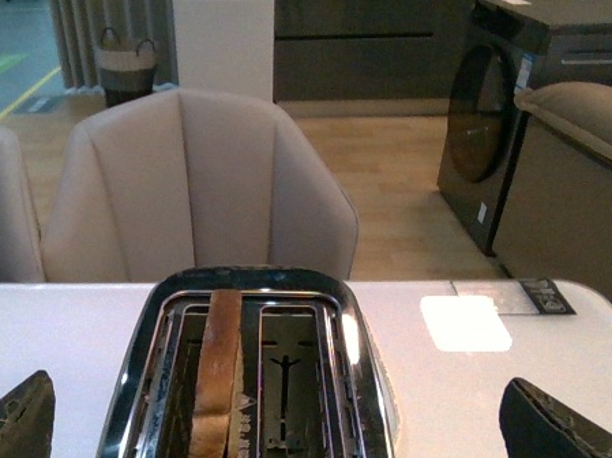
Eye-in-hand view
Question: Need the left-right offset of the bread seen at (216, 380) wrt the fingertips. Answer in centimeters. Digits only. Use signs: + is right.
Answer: -1.6

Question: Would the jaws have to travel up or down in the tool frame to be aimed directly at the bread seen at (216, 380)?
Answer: down

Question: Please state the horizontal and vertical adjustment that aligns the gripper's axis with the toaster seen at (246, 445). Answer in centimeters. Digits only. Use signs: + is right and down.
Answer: (-0.1, 14.2)

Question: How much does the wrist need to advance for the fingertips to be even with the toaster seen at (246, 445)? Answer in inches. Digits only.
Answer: 4.6

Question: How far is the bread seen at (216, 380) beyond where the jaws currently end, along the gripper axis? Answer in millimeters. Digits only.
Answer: 132

